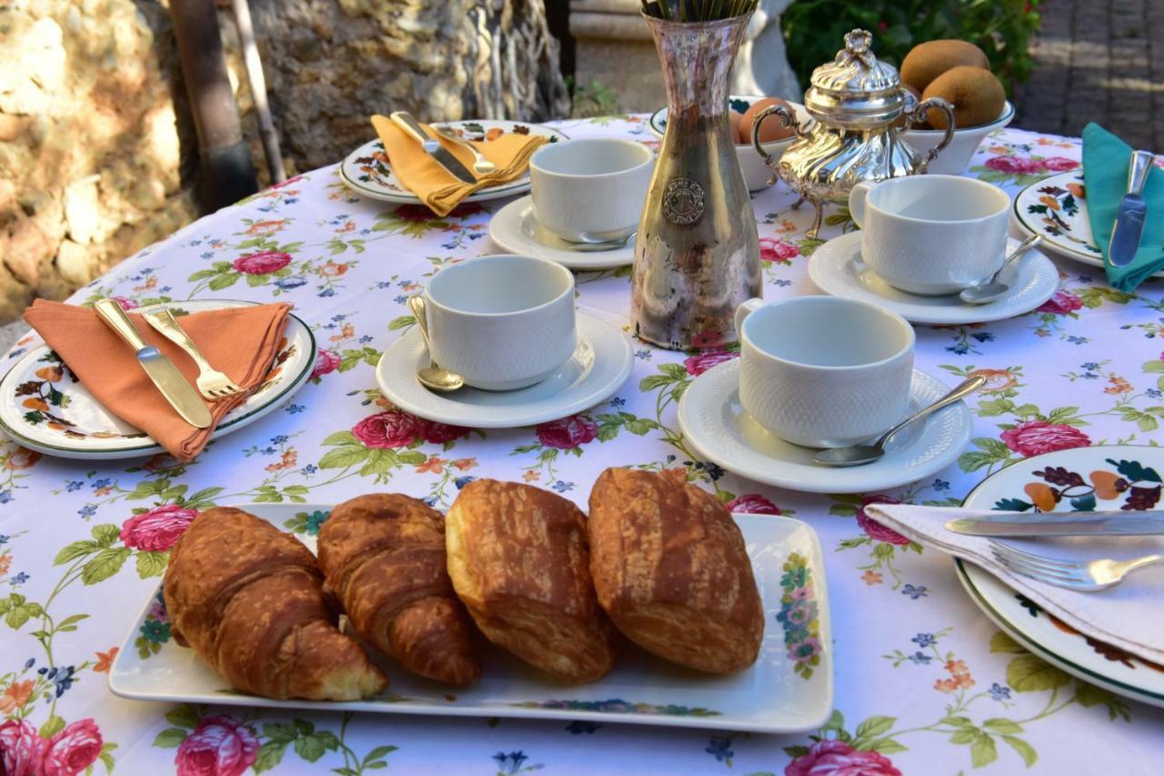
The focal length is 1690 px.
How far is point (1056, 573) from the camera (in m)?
0.879
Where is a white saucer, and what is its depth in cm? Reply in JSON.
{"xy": [795, 461], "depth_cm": 99.5}
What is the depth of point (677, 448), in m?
1.033
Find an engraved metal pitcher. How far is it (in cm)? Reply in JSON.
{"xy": [697, 198], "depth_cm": 110.1}
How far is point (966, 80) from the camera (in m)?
1.339
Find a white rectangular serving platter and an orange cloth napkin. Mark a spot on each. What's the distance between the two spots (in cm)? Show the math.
White rectangular serving platter: pixel (539, 696), depth ≈ 83.6 cm
Orange cloth napkin: pixel (132, 384), depth ≈ 108.6 cm
Difference in the image plane ≈ 31.0 cm
Depth difference = 108.6 − 83.6 = 25.0 cm
Straight-line distance = √(difference in the image plane² + depth difference²) = √(31.0² + 25.0²) = 39.8 cm
